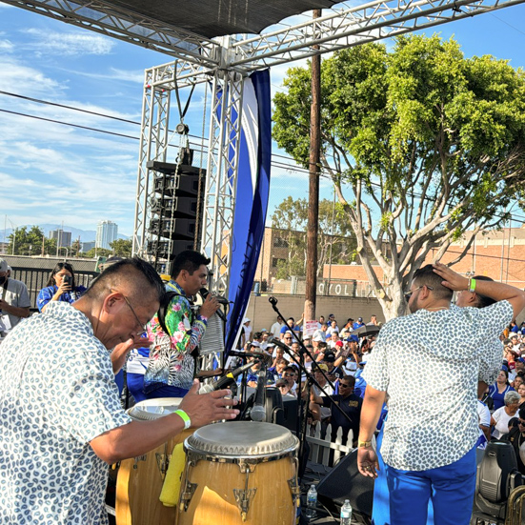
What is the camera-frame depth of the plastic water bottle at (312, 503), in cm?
449.2
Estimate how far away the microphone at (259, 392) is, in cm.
406.2
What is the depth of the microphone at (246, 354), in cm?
447.3
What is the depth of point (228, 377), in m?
3.157
